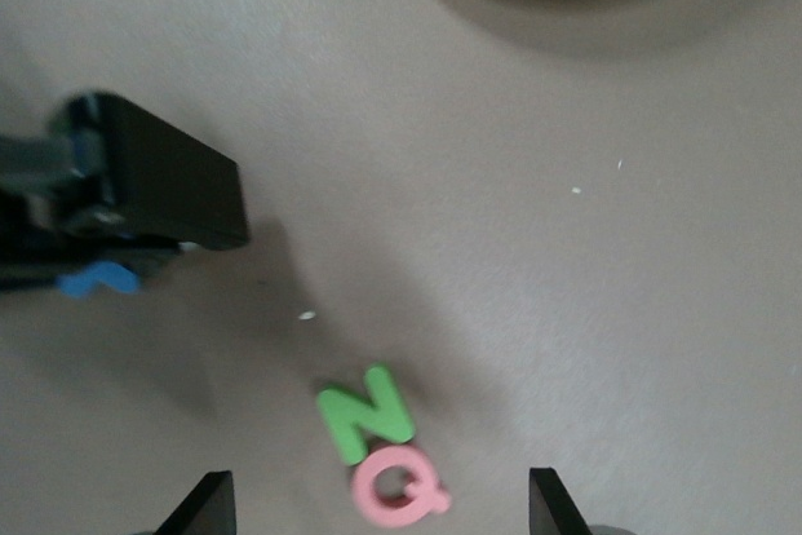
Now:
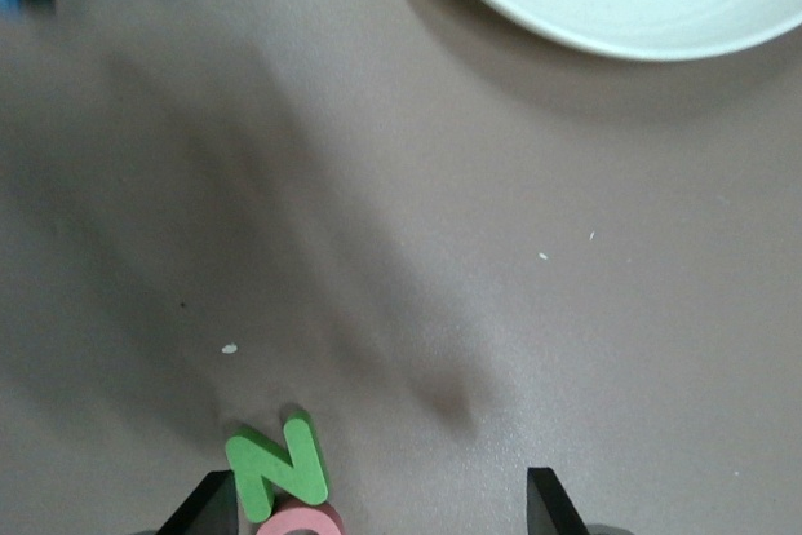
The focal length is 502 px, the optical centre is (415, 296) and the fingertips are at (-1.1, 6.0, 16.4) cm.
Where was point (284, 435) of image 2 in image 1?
[365, 385]
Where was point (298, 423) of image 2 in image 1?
[376, 373]
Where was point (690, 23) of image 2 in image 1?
out of view
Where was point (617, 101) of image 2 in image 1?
[625, 34]
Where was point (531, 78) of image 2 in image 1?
[540, 27]
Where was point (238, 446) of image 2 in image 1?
[327, 399]
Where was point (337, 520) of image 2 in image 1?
[425, 454]
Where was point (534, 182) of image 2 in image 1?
[557, 124]
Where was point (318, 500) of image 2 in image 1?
[405, 438]
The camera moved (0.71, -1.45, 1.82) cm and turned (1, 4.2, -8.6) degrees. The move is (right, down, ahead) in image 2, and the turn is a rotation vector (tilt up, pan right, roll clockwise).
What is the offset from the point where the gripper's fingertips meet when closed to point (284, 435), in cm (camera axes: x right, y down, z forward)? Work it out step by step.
Same point in image 1: (365, 385)
Lens distortion: small
Corrected for the turn = (365, 385) rotated by (-1, -4.2, 8.6) degrees = (314, 384)
Shift in y = 384 − 435 = -51 px
Pixels from centre = 384 − 296 = 88 px
Depth = (focal length × move down − pixels from centre × move ahead) / shift = (502 × (-1.45) − 88 × 1.82) / (-51) = (-727.9 − 160.16) / (-51) = -888.06 / (-51) = 17.4 cm
Right of the camera = (x − centre x) × depth / focal length = (284 − 415) × 17.4 / 502 = -4.5 cm
Down from the camera = (y − centre y) × depth / focal length = (435 − 296) × 17.4 / 502 = 4.8 cm
Offset = (right, down, depth) − fingertips = (-4.5, 4.8, 17.4) − (-1.1, 6.0, 16.4) = (-3.4, -1.2, 1.0) cm
Between the fingers? maybe
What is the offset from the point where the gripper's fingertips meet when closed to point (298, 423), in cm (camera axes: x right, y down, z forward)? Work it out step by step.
Same point in image 1: (376, 373)
Lens distortion: small
Corrected for the turn = (376, 373) rotated by (-1, -4.2, 8.6) degrees = (327, 373)
Shift in y = 373 − 423 = -50 px
Pixels from centre = 373 − 296 = 77 px
Depth = (focal length × move down − pixels from centre × move ahead) / shift = (502 × (-1.45) − 77 × 1.82) / (-50) = (-727.9 − 140.14) / (-50) = -868.04 / (-50) = 17.4 cm
Right of the camera = (x − centre x) × depth / focal length = (298 − 415) × 17.4 / 502 = -4.1 cm
Down from the camera = (y − centre y) × depth / focal length = (423 − 296) × 17.4 / 502 = 4.4 cm
Offset = (right, down, depth) − fingertips = (-4.1, 4.4, 17.4) − (-1.1, 6.0, 16.4) = (-3.0, -1.6, 1.0) cm
Between the fingers? maybe
